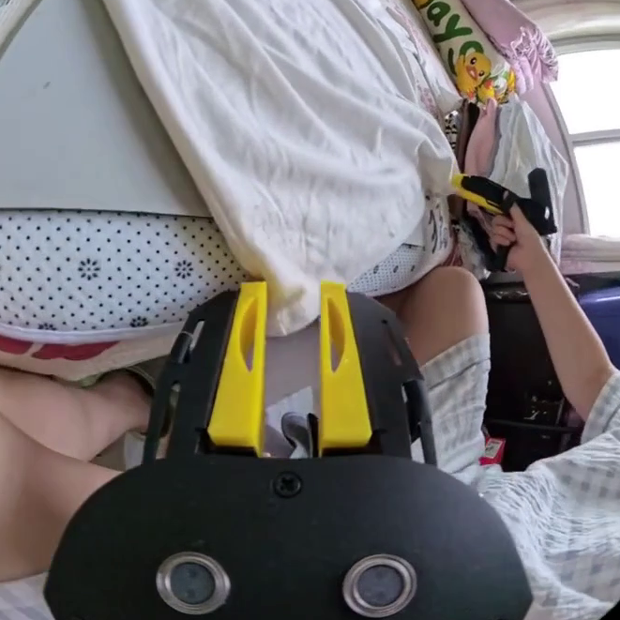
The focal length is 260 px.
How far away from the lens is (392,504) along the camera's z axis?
0.047 m

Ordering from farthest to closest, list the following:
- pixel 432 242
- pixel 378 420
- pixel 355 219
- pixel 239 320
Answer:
pixel 432 242
pixel 355 219
pixel 239 320
pixel 378 420

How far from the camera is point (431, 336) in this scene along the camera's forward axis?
13.98 inches

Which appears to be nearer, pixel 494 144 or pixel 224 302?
pixel 224 302

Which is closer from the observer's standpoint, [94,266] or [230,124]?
[94,266]

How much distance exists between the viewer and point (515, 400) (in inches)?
30.23

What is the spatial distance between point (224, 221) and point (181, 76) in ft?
0.271

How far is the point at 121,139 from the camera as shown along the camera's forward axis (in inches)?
3.13

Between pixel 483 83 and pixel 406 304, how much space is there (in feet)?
3.530

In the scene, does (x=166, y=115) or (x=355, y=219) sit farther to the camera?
(x=355, y=219)

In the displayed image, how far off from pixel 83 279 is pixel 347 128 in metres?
0.205

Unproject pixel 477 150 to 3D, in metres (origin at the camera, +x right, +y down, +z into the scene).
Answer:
(0.361, -0.320, 0.423)

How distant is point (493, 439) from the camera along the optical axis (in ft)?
2.175

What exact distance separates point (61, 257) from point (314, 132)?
0.163 meters

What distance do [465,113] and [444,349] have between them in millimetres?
542

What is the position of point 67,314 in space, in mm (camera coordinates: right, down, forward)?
(-100, 5, 80)

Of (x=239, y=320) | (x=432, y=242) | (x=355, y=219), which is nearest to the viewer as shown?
(x=239, y=320)

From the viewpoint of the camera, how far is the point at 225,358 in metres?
0.082

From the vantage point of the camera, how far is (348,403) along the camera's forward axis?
0.072 m

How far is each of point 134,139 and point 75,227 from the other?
0.154 feet

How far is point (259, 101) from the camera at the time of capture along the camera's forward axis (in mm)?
122

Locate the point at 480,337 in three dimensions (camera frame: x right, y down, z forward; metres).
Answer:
(0.253, 0.046, 0.346)

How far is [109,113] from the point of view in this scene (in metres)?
0.073
